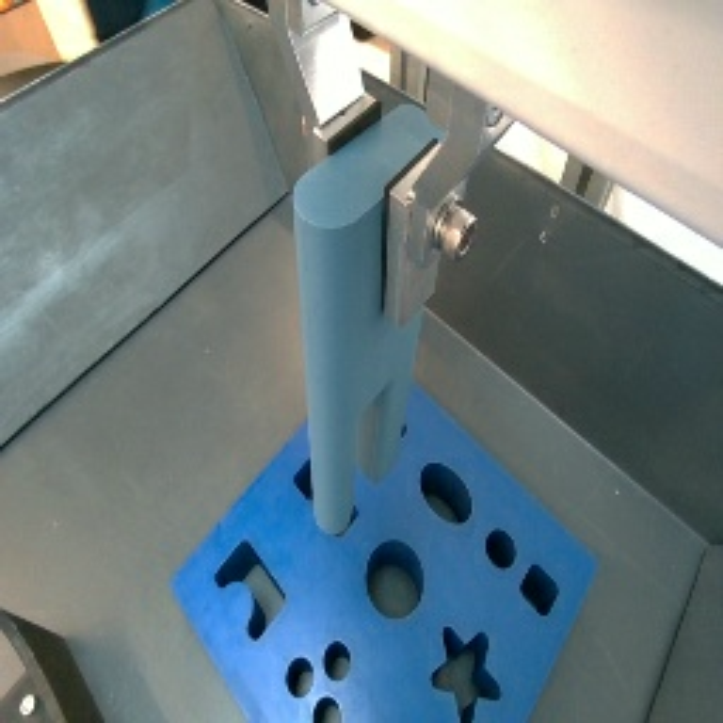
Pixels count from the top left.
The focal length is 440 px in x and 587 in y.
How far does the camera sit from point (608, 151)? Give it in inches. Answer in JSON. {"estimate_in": 2.6}
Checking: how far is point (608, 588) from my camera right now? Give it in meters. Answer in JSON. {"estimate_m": 0.365}
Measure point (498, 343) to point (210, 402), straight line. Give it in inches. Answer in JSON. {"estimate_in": 11.8}
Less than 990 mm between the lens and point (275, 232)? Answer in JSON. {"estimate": true}
